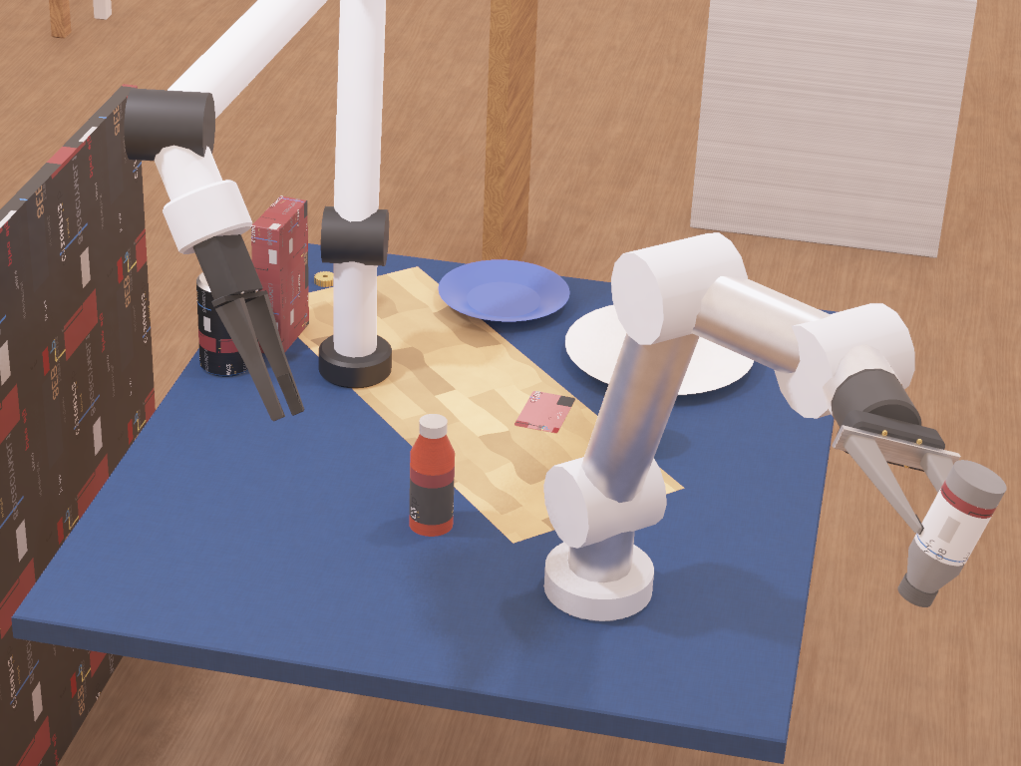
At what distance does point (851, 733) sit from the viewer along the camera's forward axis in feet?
9.912

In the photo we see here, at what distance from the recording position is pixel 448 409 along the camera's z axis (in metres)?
2.530

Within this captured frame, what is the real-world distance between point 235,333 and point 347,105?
0.557 m

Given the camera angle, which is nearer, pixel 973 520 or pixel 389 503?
pixel 973 520

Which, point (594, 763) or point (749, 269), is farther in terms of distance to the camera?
point (749, 269)

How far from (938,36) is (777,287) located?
22.87 inches

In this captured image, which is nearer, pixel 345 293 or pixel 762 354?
pixel 762 354

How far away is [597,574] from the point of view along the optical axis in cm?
217.2

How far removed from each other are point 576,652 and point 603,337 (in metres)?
0.647

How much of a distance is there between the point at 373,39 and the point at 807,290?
76.21 inches

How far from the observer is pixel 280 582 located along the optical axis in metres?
2.214

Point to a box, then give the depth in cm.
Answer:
(284, 264), 257.4 cm

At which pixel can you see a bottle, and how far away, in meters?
[950,531], 1.658 meters

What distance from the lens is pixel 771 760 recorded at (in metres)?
2.037

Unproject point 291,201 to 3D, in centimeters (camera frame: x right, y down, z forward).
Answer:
(-27.1, -22.4, 260.4)

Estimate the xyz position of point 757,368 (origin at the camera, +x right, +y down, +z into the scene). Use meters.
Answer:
(0.310, -0.018, 2.644)

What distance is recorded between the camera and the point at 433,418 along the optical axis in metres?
2.257

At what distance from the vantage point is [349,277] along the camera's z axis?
98.64 inches

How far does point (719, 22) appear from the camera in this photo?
4189 mm
